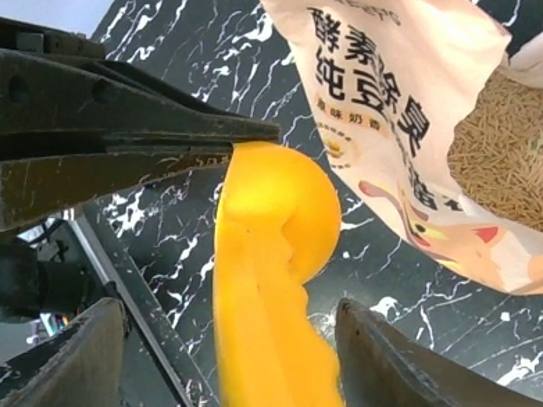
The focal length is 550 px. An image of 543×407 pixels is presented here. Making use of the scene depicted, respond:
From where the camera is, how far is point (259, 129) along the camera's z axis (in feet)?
0.741

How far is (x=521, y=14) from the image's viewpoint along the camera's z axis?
1.443ft

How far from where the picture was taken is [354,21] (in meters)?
0.271

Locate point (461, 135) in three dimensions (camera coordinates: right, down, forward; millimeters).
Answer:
(123, -44, 364)

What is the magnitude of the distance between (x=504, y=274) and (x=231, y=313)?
23.5 cm

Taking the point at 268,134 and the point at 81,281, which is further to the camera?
the point at 81,281

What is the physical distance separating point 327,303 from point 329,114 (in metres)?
0.204

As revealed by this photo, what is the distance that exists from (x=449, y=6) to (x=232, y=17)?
0.446 meters

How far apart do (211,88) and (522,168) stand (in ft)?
1.149

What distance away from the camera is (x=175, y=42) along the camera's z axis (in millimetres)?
642

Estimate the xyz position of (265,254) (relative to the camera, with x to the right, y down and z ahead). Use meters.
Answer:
(-0.002, 0.014, 0.151)

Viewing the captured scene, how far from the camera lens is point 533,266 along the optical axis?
27.8 centimetres

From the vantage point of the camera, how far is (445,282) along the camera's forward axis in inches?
17.03

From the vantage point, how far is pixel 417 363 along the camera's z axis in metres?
0.098

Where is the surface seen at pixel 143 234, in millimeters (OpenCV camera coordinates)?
(-148, 35, 620)

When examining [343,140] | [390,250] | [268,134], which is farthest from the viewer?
[390,250]

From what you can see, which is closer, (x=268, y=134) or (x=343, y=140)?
(x=268, y=134)

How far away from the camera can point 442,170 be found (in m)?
0.238

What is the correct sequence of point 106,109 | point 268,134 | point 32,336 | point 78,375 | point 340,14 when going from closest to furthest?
1. point 78,375
2. point 106,109
3. point 268,134
4. point 340,14
5. point 32,336

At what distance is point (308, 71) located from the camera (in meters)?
0.339

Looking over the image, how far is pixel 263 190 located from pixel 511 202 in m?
0.224

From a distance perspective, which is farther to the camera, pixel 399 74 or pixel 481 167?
pixel 481 167

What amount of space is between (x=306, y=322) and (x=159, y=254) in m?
0.505
